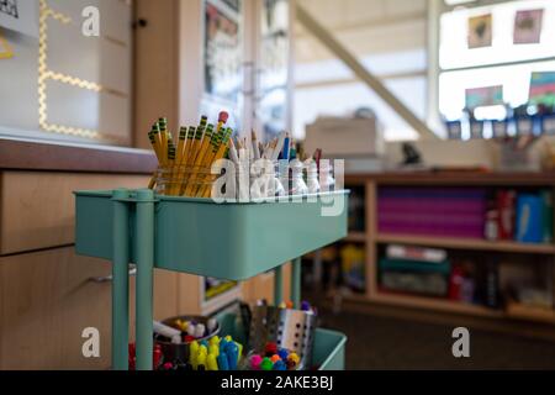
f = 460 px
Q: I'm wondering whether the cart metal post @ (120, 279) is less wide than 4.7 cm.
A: yes
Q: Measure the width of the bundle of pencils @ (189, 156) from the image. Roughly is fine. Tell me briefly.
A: About 13 cm across.
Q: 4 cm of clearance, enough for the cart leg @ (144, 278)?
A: yes
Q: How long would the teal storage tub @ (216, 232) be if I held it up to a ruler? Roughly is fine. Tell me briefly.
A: Roughly 40 cm at its longest.
